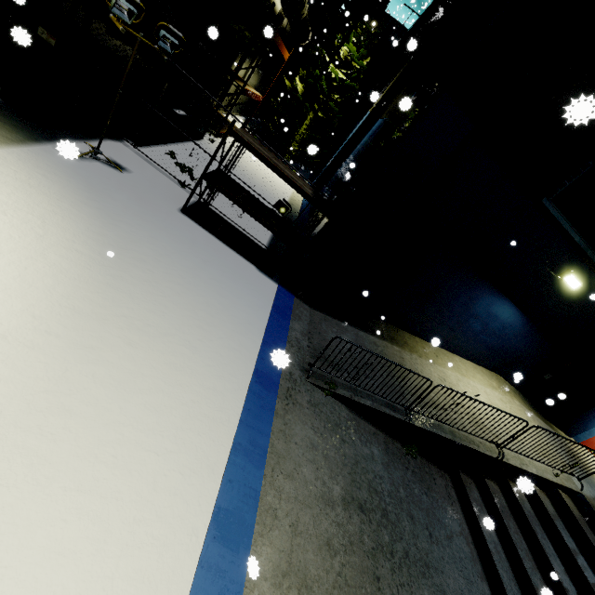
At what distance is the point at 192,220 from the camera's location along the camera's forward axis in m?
6.71

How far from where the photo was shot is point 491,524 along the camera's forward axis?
15.1ft

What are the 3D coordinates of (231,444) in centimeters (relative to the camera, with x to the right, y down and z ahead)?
(-81, 179, 361)

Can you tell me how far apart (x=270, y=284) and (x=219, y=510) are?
4688mm

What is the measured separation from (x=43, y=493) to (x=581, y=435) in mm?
14310

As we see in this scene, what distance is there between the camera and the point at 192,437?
3.37 m

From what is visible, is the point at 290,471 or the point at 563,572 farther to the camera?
the point at 563,572

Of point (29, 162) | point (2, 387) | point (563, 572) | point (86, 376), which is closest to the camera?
point (2, 387)

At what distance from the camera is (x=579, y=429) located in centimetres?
966

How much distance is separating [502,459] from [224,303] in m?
6.39

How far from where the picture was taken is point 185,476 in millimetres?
3053

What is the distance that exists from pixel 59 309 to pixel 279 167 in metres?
4.60

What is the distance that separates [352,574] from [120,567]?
260cm

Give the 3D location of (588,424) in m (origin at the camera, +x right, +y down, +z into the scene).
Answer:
(9.31, 4.06, 9.51)

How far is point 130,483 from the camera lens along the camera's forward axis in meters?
2.71

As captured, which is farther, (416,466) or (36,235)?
(416,466)

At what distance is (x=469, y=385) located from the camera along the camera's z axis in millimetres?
8016

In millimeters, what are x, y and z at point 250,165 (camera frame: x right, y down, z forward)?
(-2122, -5945, 13445)

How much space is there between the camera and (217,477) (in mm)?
3256

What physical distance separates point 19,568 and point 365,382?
17.2 feet

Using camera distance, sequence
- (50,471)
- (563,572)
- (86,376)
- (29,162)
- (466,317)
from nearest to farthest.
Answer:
(50,471) → (86,376) → (29,162) → (563,572) → (466,317)

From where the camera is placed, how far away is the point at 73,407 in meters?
2.83
